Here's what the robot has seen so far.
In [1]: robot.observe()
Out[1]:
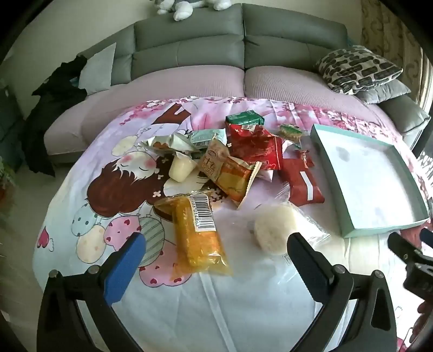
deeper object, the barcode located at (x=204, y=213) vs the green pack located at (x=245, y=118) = green pack
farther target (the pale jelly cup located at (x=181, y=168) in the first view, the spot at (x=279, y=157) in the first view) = pale jelly cup located at (x=181, y=168) in the first view
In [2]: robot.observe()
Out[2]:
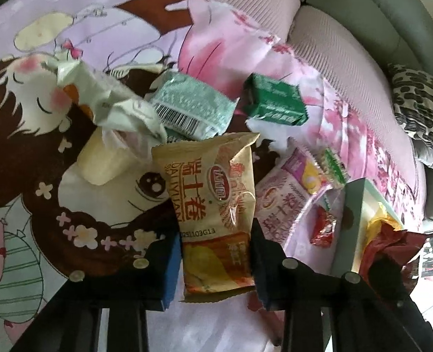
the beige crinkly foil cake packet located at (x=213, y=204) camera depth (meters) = 0.106
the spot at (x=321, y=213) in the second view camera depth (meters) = 0.203
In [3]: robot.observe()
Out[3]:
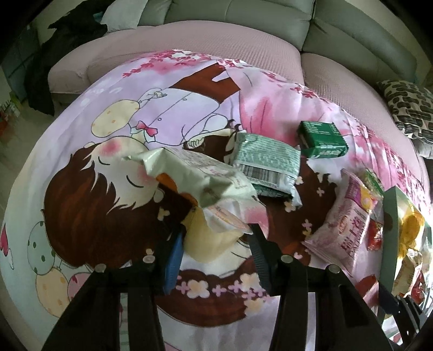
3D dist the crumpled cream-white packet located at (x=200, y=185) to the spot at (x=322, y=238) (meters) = 0.114
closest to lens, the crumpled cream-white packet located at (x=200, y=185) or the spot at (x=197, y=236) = crumpled cream-white packet located at (x=200, y=185)
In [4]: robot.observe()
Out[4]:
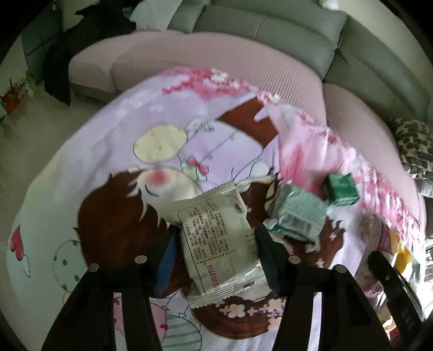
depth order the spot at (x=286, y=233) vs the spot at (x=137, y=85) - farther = spot at (x=137, y=85)
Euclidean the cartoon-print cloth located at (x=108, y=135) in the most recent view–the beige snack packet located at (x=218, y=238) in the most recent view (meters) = 0.202
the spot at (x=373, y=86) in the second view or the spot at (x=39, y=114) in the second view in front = spot at (x=39, y=114) in the second view
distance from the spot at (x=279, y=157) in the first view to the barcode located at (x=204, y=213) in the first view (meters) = 0.123
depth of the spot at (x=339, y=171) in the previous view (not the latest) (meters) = 0.169
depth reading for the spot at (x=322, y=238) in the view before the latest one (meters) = 0.116
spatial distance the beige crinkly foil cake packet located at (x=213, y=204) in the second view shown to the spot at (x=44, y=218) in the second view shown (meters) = 0.116
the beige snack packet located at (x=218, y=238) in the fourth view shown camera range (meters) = 0.106
